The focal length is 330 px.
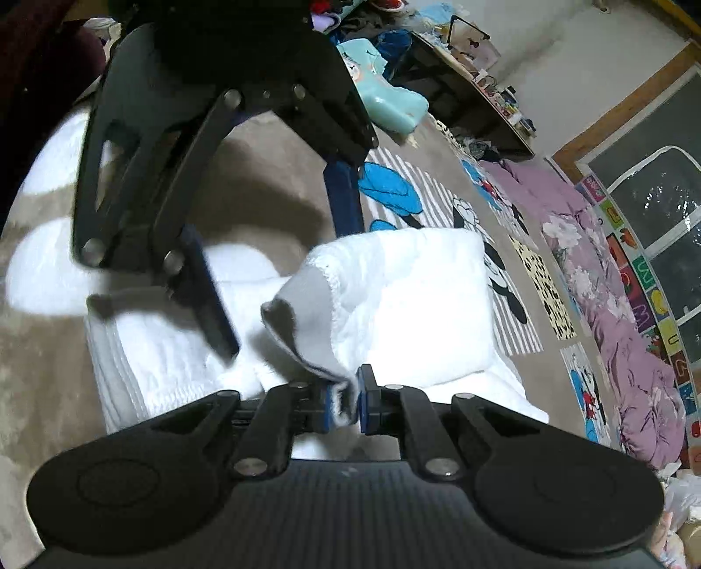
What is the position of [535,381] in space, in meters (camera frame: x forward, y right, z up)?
(0.381, 0.257, -0.117)

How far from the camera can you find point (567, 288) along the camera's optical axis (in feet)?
3.296

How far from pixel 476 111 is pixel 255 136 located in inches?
85.51

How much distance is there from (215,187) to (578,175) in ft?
6.335

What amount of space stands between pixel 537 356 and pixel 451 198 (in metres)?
0.291

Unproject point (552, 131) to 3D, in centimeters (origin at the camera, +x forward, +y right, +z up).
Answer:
(149.5, 124.2, 99.0)

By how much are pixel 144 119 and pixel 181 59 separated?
0.092ft

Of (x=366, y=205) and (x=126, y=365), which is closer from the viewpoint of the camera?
(x=126, y=365)

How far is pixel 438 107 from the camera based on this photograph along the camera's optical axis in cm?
189.2

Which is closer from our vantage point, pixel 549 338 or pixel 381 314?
pixel 381 314

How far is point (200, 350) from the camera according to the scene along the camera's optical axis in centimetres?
12.9

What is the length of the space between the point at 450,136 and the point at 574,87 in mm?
1394

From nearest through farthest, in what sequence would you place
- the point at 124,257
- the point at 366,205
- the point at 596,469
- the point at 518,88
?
the point at 596,469 → the point at 124,257 → the point at 366,205 → the point at 518,88

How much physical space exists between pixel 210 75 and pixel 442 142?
0.796 meters

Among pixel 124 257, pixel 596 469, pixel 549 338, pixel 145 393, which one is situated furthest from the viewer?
pixel 549 338

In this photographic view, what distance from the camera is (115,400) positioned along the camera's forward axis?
0.098m

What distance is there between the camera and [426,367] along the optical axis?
16.3 cm

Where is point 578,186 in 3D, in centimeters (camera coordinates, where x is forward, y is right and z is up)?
(137.3, 126.5, 59.8)

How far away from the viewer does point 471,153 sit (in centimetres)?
152.1

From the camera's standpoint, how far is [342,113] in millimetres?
154

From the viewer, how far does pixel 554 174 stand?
1475mm

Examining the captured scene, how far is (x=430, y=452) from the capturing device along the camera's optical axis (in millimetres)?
61

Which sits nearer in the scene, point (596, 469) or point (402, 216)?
point (596, 469)
